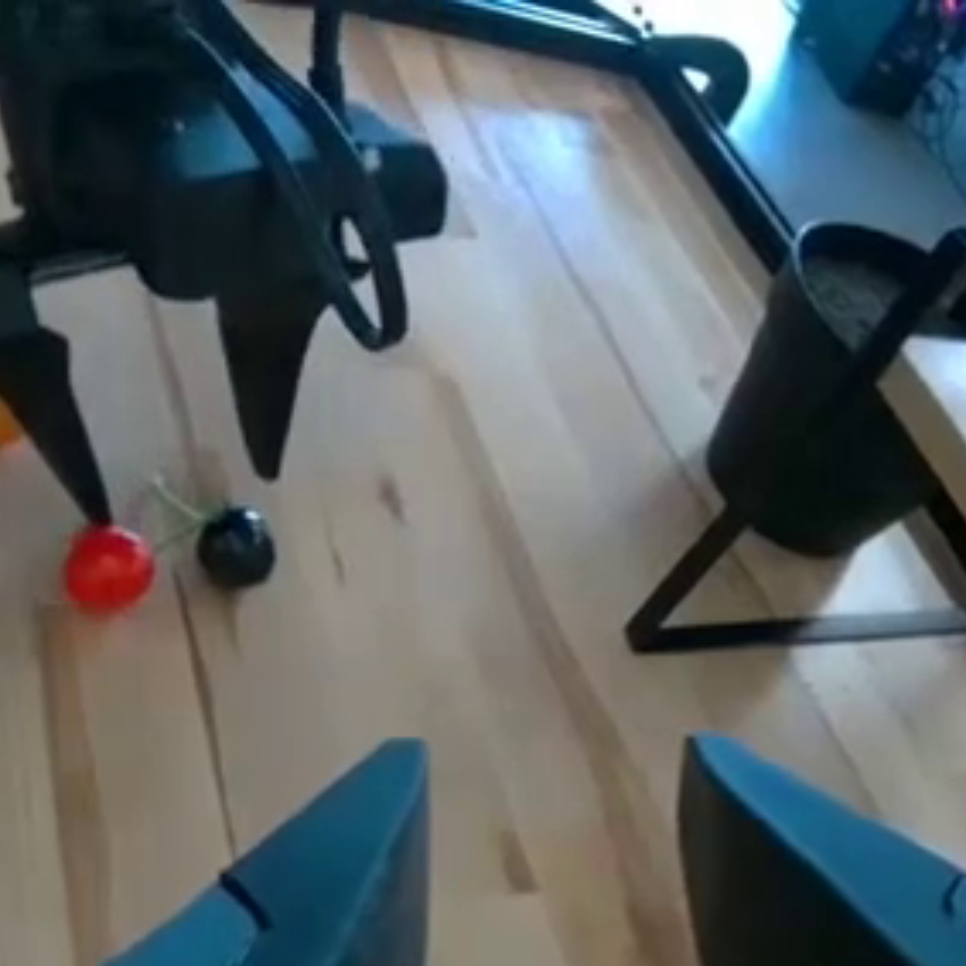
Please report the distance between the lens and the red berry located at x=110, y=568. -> Approx. 321 mm
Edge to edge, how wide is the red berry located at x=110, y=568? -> Approx. 25 mm
